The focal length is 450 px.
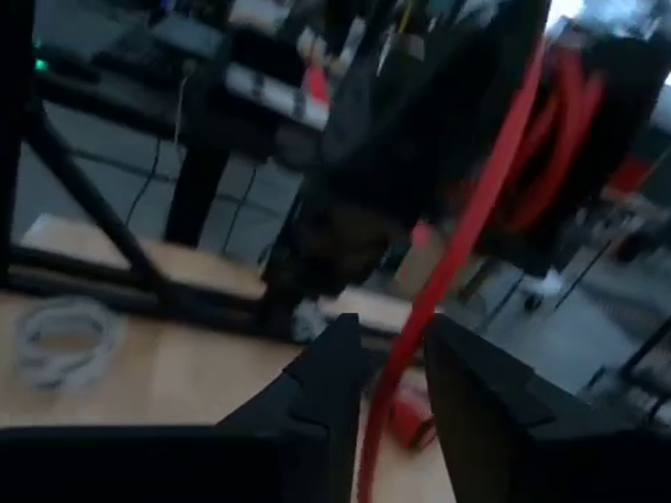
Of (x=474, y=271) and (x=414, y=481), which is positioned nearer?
(x=414, y=481)

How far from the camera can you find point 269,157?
0.225 meters

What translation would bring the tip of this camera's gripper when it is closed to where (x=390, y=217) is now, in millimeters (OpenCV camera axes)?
(11, -34, 96)

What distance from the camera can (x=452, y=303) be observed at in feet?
8.995

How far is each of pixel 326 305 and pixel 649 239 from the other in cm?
548.3

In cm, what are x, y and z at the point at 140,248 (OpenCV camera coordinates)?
(-24.1, -0.4, 56.9)

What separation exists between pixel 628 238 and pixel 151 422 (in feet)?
19.462

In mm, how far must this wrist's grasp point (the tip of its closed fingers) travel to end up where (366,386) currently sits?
563

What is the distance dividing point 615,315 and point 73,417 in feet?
14.122

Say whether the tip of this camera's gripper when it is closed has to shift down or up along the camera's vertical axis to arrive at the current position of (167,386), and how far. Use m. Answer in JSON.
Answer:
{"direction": "down", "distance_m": 0.139}

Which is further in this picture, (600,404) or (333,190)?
(600,404)

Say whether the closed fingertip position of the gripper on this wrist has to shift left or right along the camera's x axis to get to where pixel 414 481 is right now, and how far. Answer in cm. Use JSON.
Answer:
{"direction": "right", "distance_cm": 8.6}

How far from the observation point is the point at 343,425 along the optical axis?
0.069 metres

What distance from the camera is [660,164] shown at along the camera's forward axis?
16.074 feet

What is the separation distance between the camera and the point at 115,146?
2.631m

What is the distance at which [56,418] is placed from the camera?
45.6 centimetres

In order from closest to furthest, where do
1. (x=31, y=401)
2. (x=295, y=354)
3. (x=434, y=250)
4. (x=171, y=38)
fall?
(x=31, y=401), (x=295, y=354), (x=171, y=38), (x=434, y=250)

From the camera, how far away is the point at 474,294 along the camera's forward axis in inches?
113.86

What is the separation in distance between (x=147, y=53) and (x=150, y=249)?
1.704ft

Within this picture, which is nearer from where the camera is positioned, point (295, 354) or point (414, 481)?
point (414, 481)

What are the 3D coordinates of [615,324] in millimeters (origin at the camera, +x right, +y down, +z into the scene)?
(2292, 601, 3626)

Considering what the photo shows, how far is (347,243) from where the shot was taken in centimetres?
25.5

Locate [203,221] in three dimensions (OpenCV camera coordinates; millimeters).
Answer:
(-299, -68, 1041)

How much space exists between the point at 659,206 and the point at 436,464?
18.150 feet

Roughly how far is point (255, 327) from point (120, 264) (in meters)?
0.214

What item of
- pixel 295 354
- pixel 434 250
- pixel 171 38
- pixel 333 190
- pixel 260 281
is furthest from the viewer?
pixel 434 250

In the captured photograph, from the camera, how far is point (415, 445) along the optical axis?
592mm
